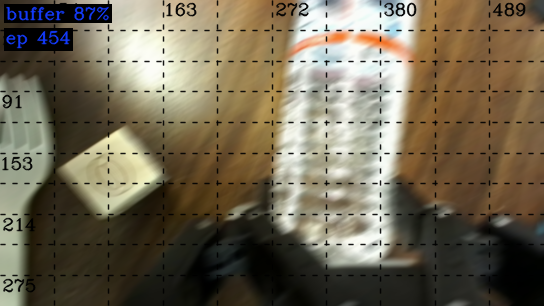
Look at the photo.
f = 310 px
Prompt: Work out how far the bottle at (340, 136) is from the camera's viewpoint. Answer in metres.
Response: 0.138 m

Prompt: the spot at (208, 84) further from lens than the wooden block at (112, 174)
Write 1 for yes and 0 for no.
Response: 1

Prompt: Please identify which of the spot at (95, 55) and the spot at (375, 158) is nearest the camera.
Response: The spot at (375, 158)

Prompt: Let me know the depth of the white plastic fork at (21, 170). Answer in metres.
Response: 0.151 m

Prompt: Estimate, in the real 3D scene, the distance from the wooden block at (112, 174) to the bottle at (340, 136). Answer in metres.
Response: 0.102 m

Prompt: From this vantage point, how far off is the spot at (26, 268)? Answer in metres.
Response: 0.154 m

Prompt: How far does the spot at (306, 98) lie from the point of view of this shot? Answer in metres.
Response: 0.143 m

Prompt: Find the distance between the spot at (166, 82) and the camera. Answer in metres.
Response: 0.176 m

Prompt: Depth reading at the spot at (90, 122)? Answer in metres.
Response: 0.165 m

